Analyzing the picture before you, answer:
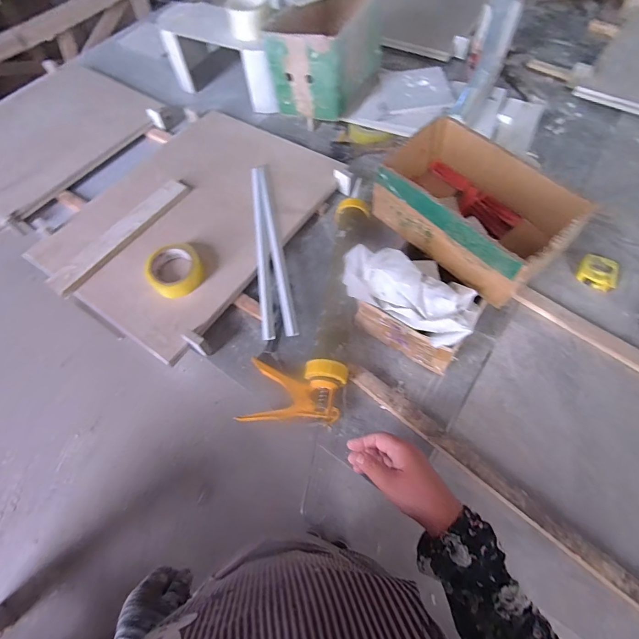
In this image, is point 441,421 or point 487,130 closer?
point 441,421

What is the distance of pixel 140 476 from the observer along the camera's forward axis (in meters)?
1.363

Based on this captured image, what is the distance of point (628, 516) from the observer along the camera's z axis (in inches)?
19.71

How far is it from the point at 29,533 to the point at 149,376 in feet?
2.100

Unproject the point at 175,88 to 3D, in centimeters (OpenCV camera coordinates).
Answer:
(-41.3, -66.3, 103.6)

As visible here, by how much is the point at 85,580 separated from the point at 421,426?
133.3cm

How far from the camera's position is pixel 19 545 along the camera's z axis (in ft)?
4.034

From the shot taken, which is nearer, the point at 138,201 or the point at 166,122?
the point at 138,201

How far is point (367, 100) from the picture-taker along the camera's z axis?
0.837m

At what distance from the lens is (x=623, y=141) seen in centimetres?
82.0

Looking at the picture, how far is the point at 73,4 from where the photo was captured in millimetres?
1830

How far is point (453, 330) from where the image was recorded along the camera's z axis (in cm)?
47.3

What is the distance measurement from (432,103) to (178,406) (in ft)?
4.436

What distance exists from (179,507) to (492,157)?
1416 mm

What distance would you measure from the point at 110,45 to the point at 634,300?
1.518m

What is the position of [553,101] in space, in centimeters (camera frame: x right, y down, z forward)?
(58.6, -54.8, 90.5)

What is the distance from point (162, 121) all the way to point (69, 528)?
138.0 cm

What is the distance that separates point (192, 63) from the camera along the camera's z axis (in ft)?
3.526

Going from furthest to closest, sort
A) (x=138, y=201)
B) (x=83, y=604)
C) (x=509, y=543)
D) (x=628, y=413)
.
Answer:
(x=83, y=604) → (x=138, y=201) → (x=628, y=413) → (x=509, y=543)

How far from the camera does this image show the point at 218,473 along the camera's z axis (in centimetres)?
133.3

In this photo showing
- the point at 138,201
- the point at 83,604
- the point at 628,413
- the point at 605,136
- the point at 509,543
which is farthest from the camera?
the point at 83,604

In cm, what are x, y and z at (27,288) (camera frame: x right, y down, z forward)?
(-132.4, -14.0, 163.6)

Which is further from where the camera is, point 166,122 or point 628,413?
point 166,122
